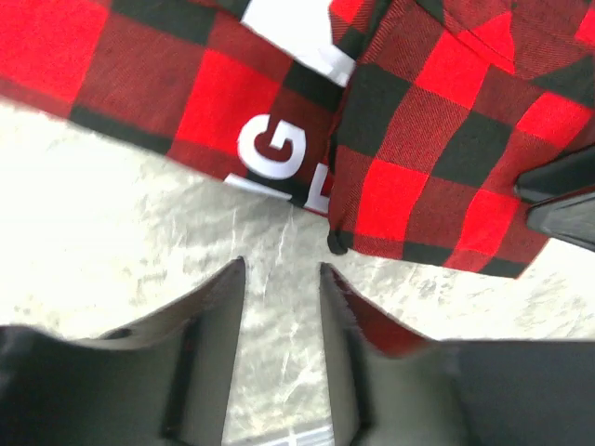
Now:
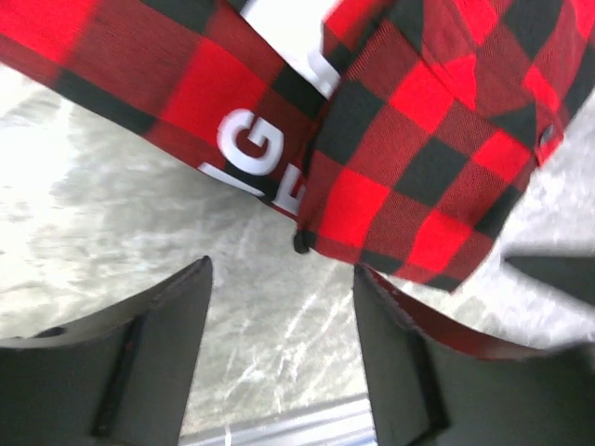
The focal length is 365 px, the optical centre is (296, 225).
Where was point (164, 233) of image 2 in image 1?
[200, 247]
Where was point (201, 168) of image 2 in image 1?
[226, 180]
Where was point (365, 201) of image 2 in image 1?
[402, 190]
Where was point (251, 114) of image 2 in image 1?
[268, 118]
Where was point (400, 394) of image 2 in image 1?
on the gripper
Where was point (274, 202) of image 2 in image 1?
[307, 203]
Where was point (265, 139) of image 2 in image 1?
[287, 141]
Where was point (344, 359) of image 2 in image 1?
hidden
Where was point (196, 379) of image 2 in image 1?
[252, 384]
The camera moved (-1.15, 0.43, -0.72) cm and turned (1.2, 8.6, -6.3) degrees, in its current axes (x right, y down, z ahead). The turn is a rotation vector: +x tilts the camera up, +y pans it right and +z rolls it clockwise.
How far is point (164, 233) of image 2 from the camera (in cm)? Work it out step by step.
In image 1: (200, 247)
Lens distortion: small
Corrected for the turn = (200, 247) rotated by (-1.2, -8.6, 6.3) degrees = (136, 242)
Parallax in x = 136 - 164 = -28 px
Pixels from centre = 136 - 296 = -160 px
Depth = (focal length · move right - pixels from centre · move ahead) / parallax = (365 · (-1.15) - (-160) · (-0.72)) / (-28) = (-419.75 - 115.2) / (-28) = -534.95 / (-28) = 19.1 cm
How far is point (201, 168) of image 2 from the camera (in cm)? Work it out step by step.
In image 1: (226, 180)
Lens distortion: small
Corrected for the turn = (226, 180) rotated by (-1.2, -8.6, 6.3) degrees = (173, 175)
Parallax in x = 173 - 201 = -28 px
Pixels from centre = 173 - 296 = -123 px
Depth = (focal length · move right - pixels from centre · move ahead) / parallax = (365 · (-1.15) - (-123) · (-0.72)) / (-28) = (-419.75 - 88.56) / (-28) = -508.31 / (-28) = 18.2 cm
